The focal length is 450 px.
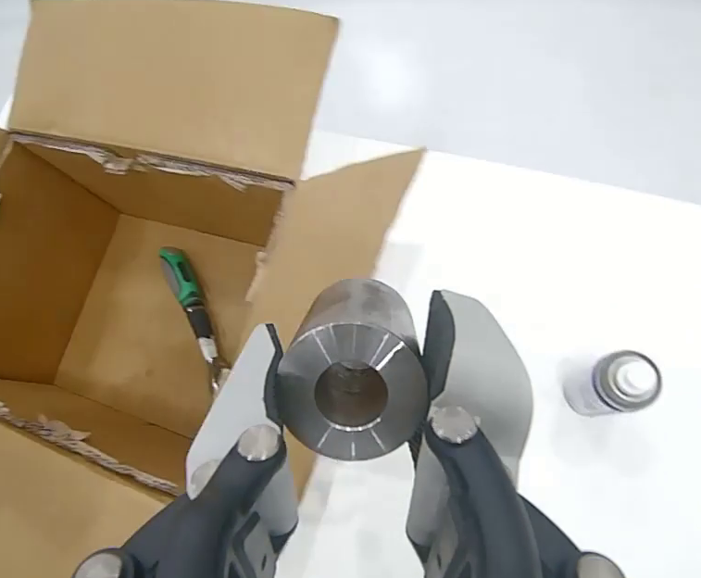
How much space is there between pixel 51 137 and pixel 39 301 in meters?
0.180

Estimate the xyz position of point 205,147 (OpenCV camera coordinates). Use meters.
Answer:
(-0.113, -0.103, 0.344)

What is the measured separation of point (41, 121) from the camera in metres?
0.393

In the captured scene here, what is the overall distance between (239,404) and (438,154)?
17.12 inches

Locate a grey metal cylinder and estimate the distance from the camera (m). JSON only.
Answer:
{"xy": [355, 374], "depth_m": 0.108}

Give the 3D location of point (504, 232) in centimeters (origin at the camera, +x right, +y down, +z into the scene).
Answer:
(15.1, -5.2, 44.7)

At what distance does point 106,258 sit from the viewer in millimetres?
535

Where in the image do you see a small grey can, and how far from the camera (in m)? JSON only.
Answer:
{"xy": [614, 382], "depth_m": 0.295}

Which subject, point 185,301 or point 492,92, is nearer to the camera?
point 185,301

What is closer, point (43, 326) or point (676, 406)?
point (676, 406)

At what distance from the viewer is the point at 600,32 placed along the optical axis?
3.835 ft

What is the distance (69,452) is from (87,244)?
0.924 ft

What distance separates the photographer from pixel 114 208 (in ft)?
1.773

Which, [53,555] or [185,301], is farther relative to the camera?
[185,301]

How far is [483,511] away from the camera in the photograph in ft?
0.225

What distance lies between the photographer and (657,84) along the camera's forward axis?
1.086m

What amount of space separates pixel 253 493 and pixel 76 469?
0.286 meters

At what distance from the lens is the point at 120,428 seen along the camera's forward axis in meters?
0.408

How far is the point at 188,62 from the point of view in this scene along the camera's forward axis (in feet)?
1.145
